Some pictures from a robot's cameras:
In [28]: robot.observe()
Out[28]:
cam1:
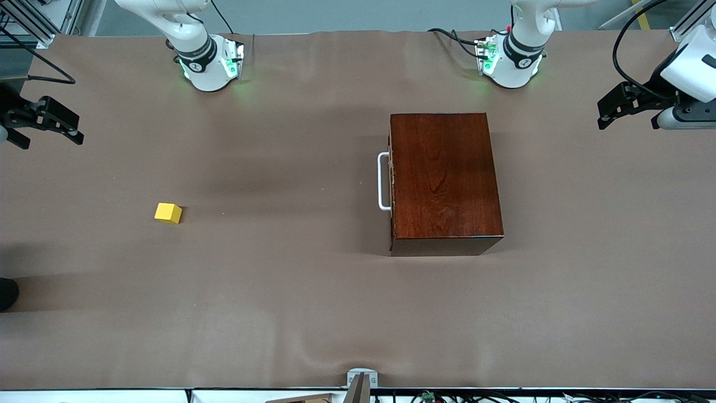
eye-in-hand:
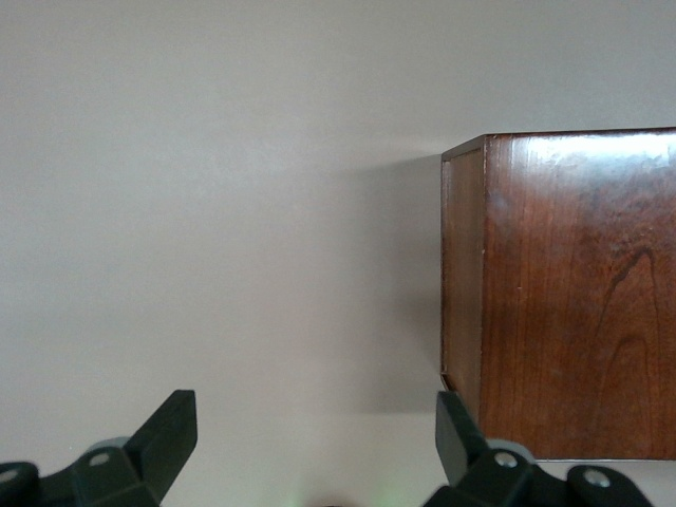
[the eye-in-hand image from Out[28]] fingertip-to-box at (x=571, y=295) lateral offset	Right by 24 centimetres
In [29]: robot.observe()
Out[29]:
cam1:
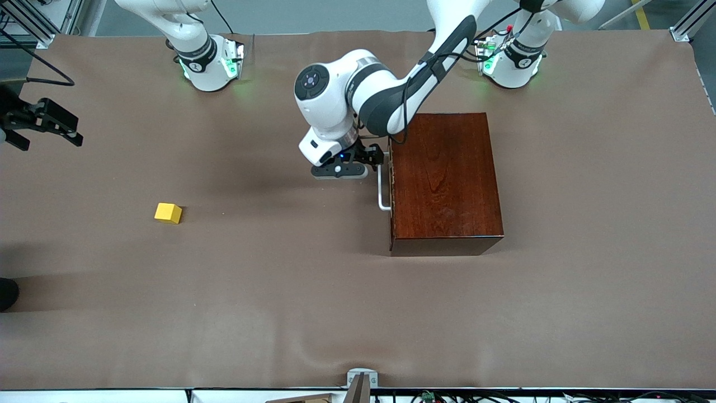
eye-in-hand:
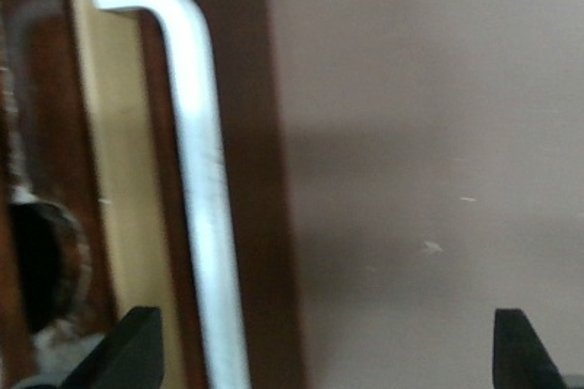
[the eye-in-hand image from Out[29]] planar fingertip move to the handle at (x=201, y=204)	Left by 4 centimetres / up by 3 centimetres
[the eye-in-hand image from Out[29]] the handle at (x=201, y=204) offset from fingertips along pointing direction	2 centimetres
